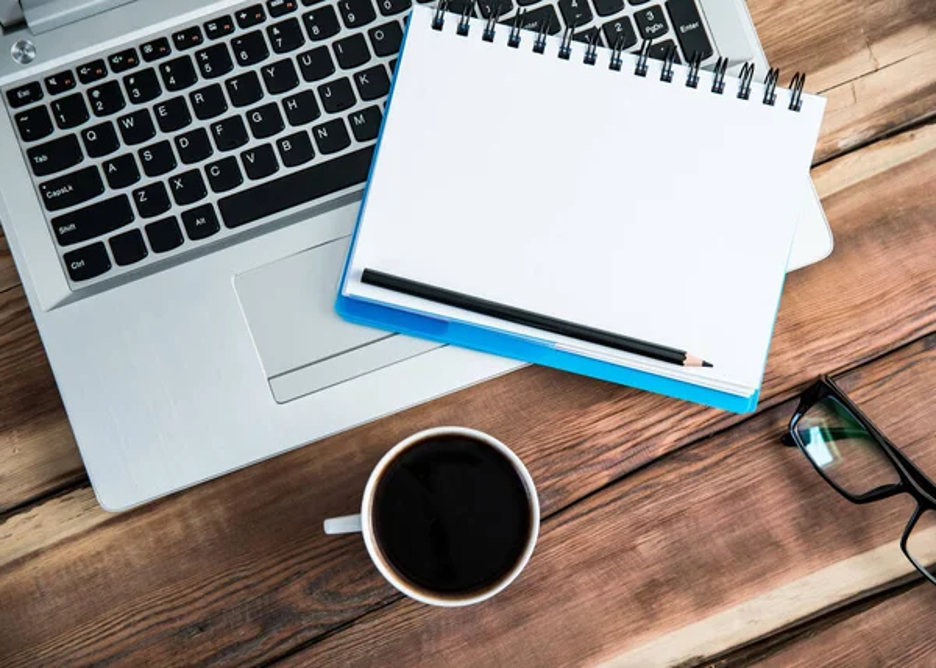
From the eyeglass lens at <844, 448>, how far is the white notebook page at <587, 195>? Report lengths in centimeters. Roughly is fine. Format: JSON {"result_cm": 20}
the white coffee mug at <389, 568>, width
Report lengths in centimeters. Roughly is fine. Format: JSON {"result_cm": 8}
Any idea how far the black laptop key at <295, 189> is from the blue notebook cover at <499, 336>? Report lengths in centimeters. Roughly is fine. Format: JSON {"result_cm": 12}
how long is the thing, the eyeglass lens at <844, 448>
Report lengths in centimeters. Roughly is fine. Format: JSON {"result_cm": 6}
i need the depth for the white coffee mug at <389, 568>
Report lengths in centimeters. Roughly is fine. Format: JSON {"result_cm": 60}
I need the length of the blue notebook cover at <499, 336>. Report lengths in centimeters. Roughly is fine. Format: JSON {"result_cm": 22}
